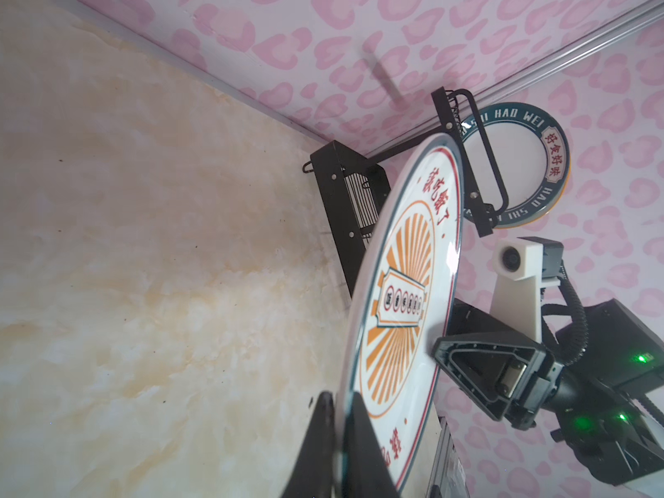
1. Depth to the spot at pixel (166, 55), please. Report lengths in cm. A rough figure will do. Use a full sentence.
The spot at pixel (166, 55) sits 32 centimeters from the camera.
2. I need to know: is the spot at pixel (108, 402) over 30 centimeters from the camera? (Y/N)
N
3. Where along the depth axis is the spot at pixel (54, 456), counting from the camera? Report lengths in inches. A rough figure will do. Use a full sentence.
In camera coordinates, the spot at pixel (54, 456) has a depth of 7 inches.
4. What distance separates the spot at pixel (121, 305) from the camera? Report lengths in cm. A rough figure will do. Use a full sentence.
The spot at pixel (121, 305) lies at roughly 21 centimeters from the camera.
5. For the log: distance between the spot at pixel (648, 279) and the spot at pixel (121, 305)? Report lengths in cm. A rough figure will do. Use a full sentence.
The segment joining the spot at pixel (648, 279) and the spot at pixel (121, 305) has a length of 91 centimeters.
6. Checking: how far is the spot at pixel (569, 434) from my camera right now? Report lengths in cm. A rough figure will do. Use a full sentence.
The depth of the spot at pixel (569, 434) is 27 centimeters.
